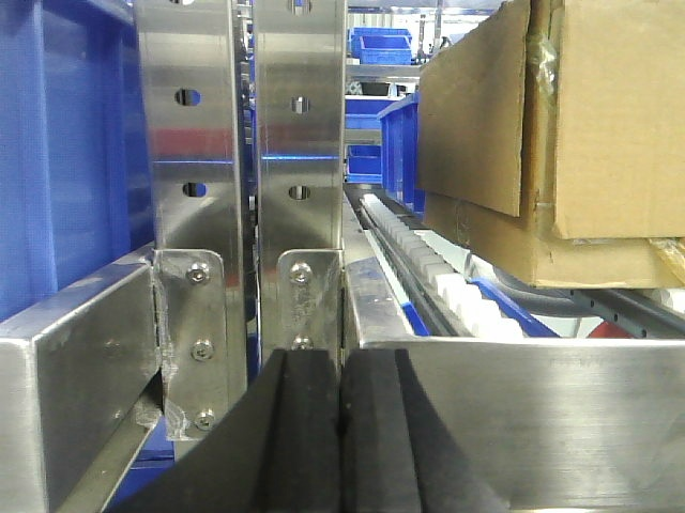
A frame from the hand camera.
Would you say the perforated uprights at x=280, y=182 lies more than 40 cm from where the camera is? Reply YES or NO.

NO

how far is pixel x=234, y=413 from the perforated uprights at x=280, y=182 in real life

Roughly 21.2 cm in a straight line.

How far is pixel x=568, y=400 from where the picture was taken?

Close to 19.5 cm.

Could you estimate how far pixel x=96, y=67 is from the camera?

Approximately 29.0 cm.

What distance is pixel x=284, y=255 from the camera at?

30.5 cm from the camera.

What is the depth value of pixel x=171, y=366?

Pixel x=171, y=366 sits about 31.7 cm away.

